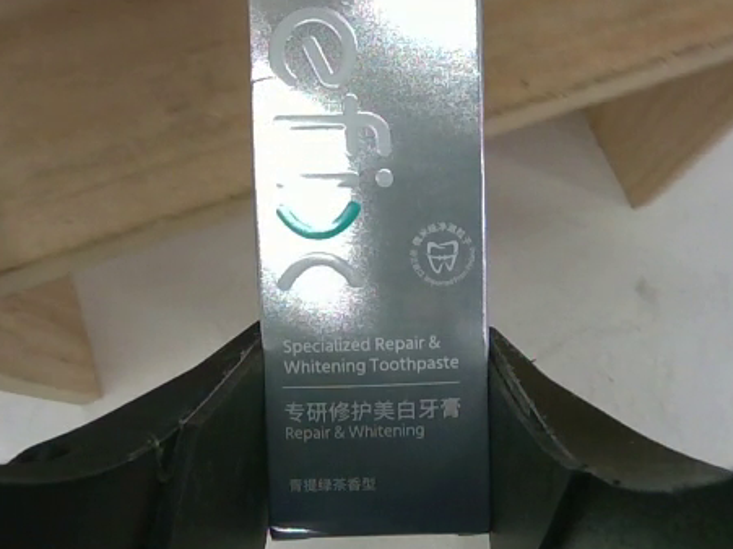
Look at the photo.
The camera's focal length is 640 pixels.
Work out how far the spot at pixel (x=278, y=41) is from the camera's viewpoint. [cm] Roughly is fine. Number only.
12
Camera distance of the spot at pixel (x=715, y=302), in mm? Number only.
420
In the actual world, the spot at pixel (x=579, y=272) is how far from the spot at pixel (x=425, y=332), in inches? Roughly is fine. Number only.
13
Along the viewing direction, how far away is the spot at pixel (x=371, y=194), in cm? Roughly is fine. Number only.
12
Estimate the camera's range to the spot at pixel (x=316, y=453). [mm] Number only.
120
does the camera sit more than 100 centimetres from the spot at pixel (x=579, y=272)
no
